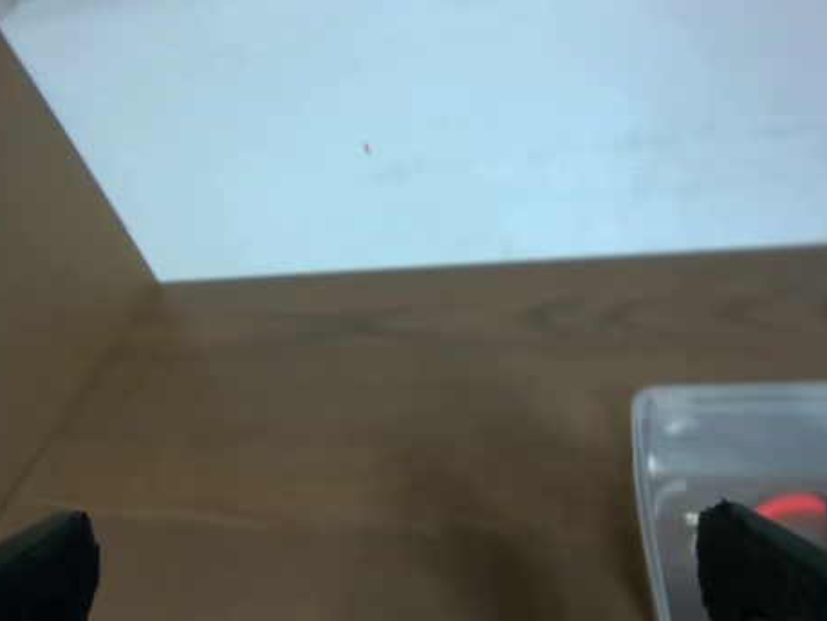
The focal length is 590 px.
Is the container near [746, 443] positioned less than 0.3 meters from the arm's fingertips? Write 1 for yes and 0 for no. 0
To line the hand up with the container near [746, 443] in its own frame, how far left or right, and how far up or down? right 0.258 meters; down 0.211 meters
